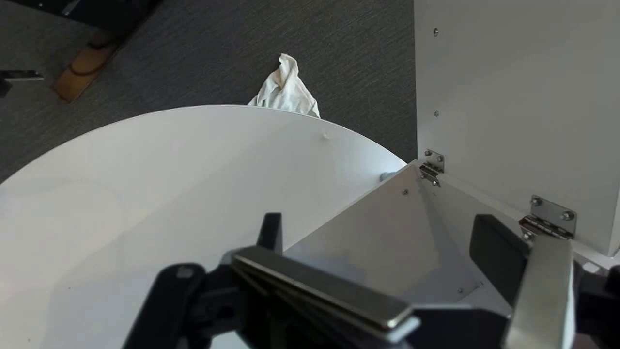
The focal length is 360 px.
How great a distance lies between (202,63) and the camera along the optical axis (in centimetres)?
119.8

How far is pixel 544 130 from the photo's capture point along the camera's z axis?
26.7cm

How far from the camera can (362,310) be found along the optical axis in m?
0.08

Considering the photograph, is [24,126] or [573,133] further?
[24,126]

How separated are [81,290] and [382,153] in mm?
528

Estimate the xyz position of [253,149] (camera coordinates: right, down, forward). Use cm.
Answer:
(-8.9, -4.2, 54.2)

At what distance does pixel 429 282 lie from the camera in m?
0.59

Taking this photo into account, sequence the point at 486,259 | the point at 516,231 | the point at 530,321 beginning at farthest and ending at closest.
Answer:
the point at 516,231
the point at 486,259
the point at 530,321

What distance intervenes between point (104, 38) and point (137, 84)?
0.16 metres

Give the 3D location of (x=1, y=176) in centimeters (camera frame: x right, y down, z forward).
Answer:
(-105.6, -0.2, 121.1)

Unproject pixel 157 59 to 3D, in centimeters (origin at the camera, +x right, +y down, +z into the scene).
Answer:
(-50.8, -38.8, 117.3)

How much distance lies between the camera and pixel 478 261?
6.09 inches

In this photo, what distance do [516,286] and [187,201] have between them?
1.640ft

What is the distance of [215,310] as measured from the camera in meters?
0.11

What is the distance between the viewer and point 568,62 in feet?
0.72

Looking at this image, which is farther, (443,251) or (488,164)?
(443,251)

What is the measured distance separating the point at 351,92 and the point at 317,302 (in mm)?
1295

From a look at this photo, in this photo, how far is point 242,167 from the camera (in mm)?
547

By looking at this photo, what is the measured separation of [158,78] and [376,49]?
30.23 inches

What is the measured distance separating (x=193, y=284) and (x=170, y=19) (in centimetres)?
123.8

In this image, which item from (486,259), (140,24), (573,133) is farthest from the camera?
(140,24)

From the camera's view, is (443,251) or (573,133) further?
(443,251)

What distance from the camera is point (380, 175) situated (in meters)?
0.58
